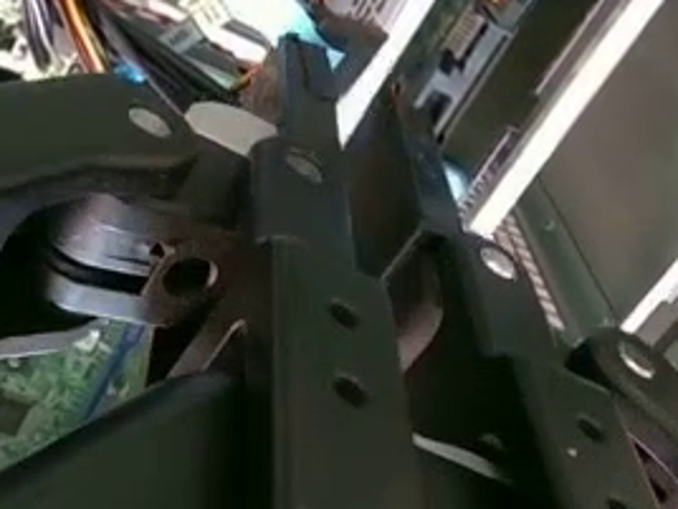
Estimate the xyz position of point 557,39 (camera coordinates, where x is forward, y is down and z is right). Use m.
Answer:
(0.208, -0.045, 0.045)

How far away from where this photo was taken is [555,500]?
87mm

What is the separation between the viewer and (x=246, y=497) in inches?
2.96

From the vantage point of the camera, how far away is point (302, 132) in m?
0.126

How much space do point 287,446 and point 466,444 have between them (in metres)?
0.035

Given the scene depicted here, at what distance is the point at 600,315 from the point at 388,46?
113mm

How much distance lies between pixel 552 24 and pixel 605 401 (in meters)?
0.121

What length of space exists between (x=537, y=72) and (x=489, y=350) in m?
0.117

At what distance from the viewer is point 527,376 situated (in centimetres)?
10.2

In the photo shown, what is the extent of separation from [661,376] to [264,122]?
0.058 m

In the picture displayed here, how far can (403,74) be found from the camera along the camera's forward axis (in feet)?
0.725

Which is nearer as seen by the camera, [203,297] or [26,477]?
[26,477]

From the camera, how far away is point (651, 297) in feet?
0.756

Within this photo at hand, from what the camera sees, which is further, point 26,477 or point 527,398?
point 527,398

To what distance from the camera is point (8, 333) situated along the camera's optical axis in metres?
0.106

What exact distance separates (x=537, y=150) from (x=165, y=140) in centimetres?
12.8

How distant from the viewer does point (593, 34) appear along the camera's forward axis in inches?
8.24

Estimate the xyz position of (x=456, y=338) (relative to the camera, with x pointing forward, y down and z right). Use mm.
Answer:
(115, 9, 13)

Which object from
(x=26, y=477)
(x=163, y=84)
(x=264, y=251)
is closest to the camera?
(x=26, y=477)

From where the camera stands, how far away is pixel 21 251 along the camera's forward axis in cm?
10.4

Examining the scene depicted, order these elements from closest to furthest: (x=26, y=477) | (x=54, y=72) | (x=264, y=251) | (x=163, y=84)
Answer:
(x=26, y=477) → (x=264, y=251) → (x=163, y=84) → (x=54, y=72)

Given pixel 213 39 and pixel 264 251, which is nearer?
pixel 264 251

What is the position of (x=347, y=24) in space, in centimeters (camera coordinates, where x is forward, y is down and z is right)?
(24.0, -5.6, 0.2)
